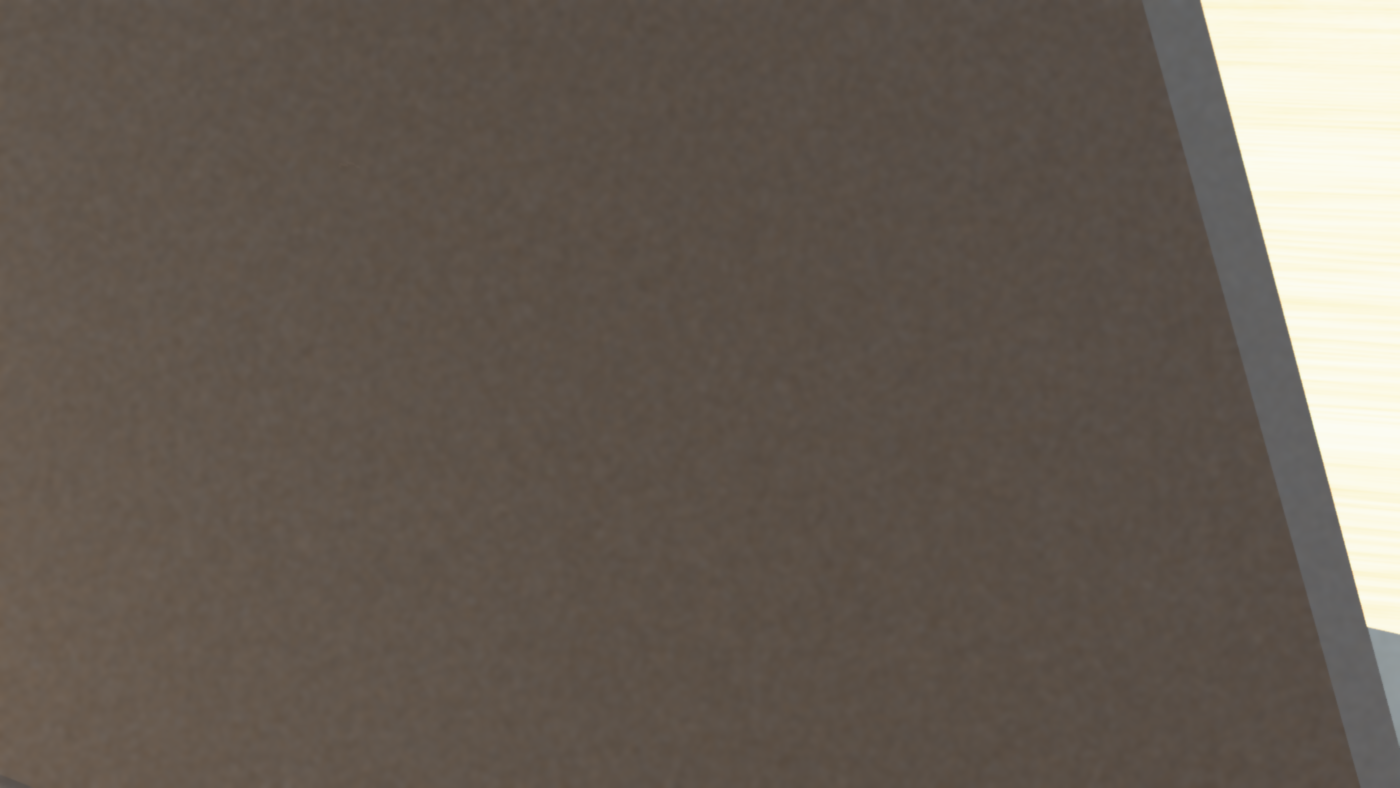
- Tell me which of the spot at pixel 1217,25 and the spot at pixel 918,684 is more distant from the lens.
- the spot at pixel 1217,25
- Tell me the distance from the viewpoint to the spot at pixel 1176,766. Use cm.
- 34 cm
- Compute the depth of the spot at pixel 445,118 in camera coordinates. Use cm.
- 35 cm
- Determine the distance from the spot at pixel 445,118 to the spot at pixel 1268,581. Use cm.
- 11 cm
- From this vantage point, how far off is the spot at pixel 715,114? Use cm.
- 31 cm
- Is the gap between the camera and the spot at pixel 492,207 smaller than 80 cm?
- yes
